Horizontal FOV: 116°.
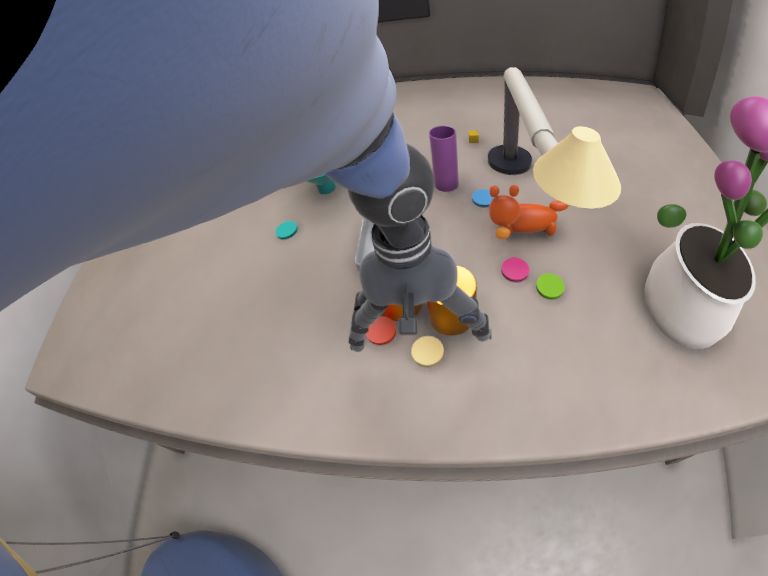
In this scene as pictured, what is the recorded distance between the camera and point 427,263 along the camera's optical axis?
1.271 ft

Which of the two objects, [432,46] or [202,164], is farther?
[432,46]

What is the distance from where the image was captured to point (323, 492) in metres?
1.14

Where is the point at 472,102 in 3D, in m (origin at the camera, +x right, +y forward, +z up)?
(0.274, 1.058, 0.575)

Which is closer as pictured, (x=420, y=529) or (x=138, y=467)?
(x=420, y=529)

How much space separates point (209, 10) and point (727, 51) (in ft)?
5.16

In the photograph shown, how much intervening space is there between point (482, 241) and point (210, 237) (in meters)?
0.65

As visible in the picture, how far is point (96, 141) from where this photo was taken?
0.02m

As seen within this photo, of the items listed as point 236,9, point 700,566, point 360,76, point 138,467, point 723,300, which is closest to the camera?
point 236,9

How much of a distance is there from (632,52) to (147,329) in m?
1.75

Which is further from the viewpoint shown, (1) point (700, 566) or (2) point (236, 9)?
(1) point (700, 566)

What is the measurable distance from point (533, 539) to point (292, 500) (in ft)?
2.64

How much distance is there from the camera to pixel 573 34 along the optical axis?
99.4 centimetres

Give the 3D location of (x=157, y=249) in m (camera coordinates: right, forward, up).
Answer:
(-0.616, 0.902, 0.105)

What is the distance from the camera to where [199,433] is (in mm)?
578

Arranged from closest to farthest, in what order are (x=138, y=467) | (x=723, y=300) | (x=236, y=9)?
(x=236, y=9) < (x=723, y=300) < (x=138, y=467)

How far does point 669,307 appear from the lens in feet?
1.64

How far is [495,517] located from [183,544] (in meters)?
0.99

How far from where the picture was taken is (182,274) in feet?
2.69

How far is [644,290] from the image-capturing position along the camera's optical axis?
0.59 meters

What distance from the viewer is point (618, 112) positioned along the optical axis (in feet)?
3.10

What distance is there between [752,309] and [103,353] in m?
1.43

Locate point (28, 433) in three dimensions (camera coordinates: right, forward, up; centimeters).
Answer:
(-111.1, 74.9, -45.5)
